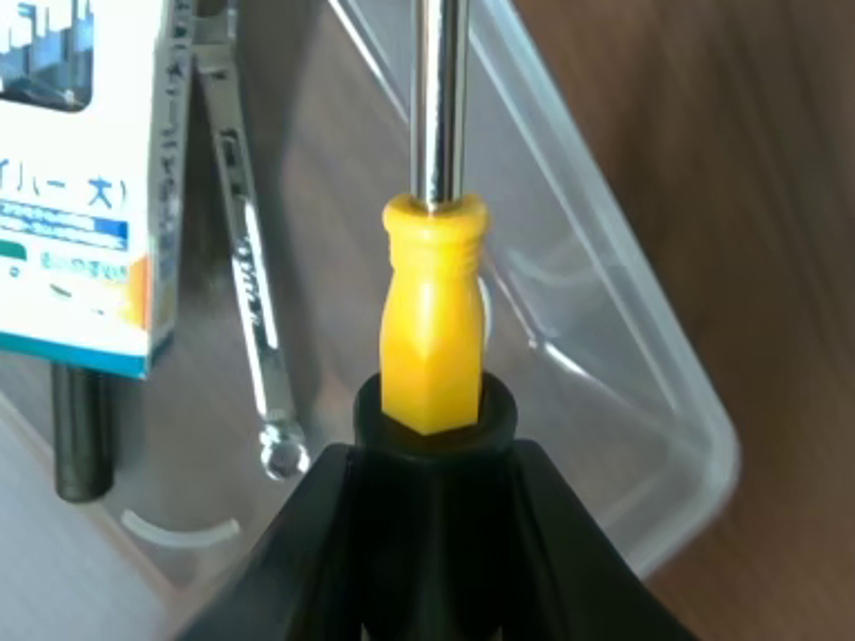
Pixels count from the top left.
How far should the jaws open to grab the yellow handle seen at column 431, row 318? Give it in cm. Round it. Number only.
1

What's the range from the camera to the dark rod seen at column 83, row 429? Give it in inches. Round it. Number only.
9

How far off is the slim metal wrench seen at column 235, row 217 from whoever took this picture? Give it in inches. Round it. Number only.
9

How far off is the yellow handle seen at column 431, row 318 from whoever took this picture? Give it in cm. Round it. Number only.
8

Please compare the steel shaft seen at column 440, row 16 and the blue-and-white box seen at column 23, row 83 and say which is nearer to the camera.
steel shaft

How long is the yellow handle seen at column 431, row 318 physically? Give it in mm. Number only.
26

